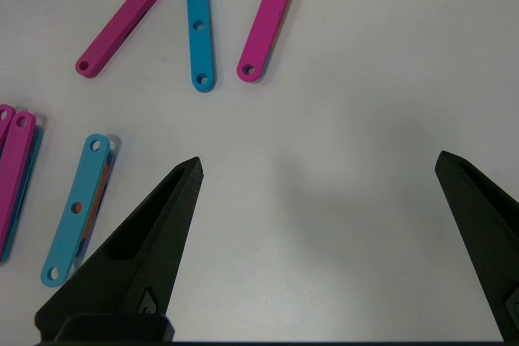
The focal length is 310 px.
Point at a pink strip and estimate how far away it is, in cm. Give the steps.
Location: (108, 41)
Endpoints: (104, 26), (123, 41)
Apparent size = √((123 - 104)² + (41 - 26)²) = 24 px
Physical size ≈ 2.0 cm
Depth = focal length · physical size / apparent size = 310 · 2.0 / 24 = 25.8 cm
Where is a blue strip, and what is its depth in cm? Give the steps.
Location: (82, 195)
Endpoints: (51, 286), (102, 135)
Apparent size = √((102 - 51)² + (286 - 135)²) = 159 px
Physical size ≈ 11.7 cm
Depth = focal length · physical size / apparent size = 310 · 11.7 / 159 = 22.8 cm
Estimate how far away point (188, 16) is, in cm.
27.3
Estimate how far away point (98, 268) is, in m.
0.07
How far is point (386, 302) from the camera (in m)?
0.21
